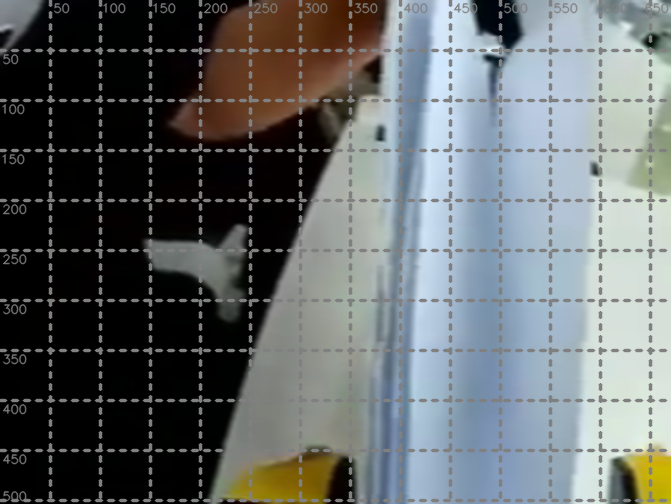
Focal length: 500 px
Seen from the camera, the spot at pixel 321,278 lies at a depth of 17.9 inches.
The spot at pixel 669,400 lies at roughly 14.2 inches from the camera.
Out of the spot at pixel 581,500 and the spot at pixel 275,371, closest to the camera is the spot at pixel 581,500.
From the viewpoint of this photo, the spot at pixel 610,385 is 14.8 inches away.
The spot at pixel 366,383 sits 14.5 inches from the camera.
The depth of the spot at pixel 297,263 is 18.4 inches.
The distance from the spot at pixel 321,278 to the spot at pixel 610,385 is 10.8 inches.
